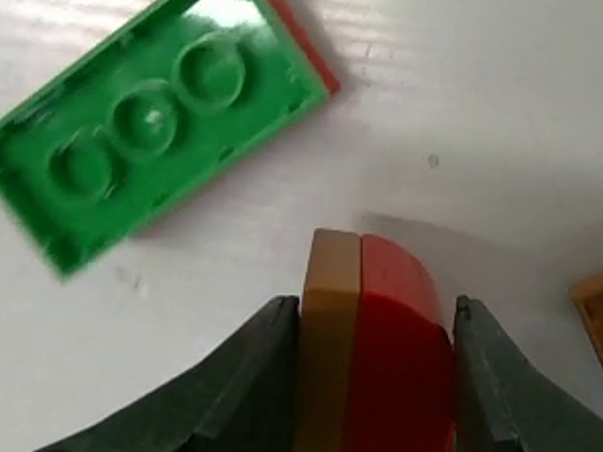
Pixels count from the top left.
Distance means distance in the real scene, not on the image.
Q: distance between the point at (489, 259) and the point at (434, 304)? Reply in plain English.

I get 3.9 centimetres.

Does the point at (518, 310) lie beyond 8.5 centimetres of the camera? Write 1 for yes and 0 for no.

1

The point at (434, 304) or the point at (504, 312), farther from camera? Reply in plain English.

The point at (504, 312) is the farther one.

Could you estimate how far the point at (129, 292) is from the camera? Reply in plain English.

It's 19.5 centimetres away.

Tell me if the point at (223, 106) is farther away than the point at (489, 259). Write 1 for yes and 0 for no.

0

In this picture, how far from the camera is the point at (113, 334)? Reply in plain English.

19.8 centimetres, roughly.

